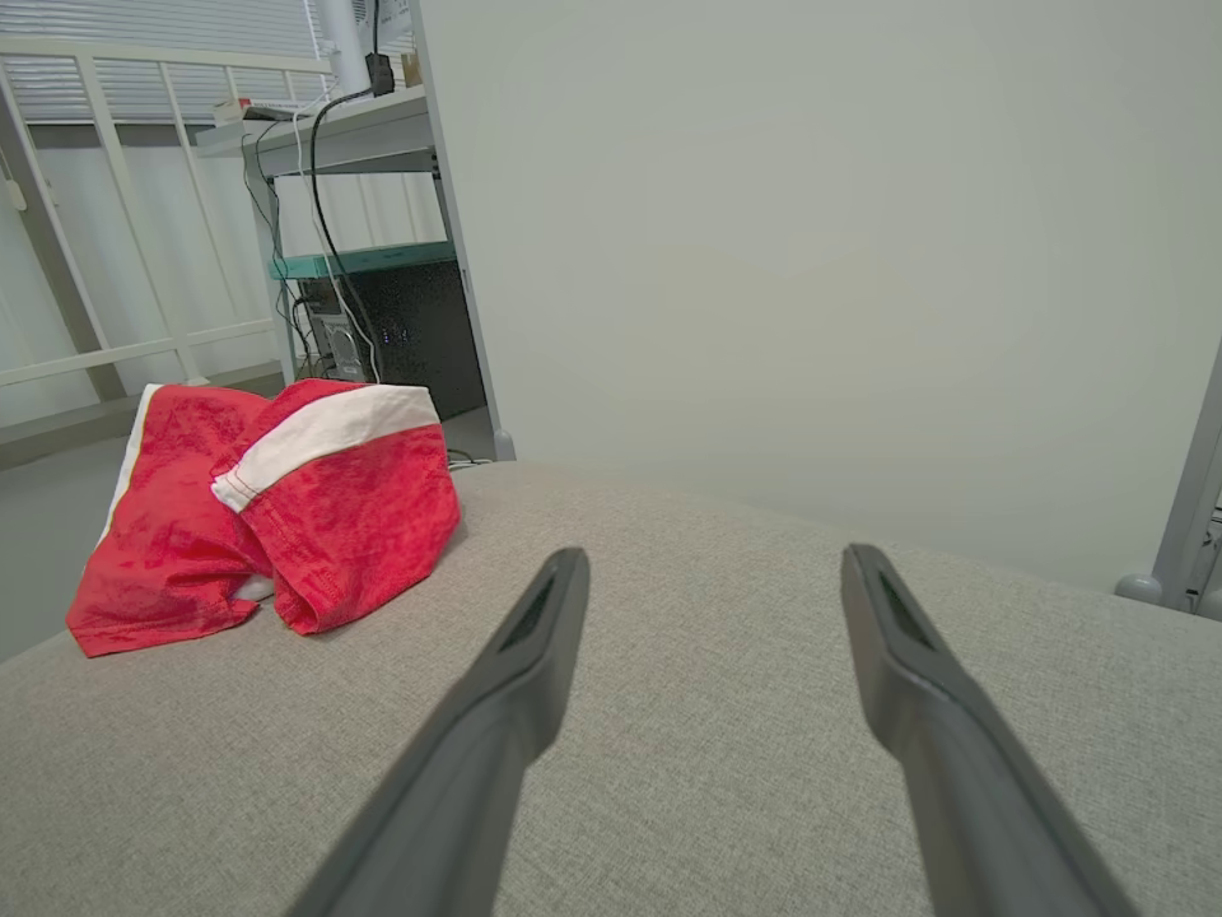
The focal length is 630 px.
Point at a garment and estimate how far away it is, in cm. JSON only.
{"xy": [273, 511], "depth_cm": 37.0}
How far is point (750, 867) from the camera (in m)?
0.215
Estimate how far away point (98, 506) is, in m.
1.567
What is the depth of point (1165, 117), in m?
0.468
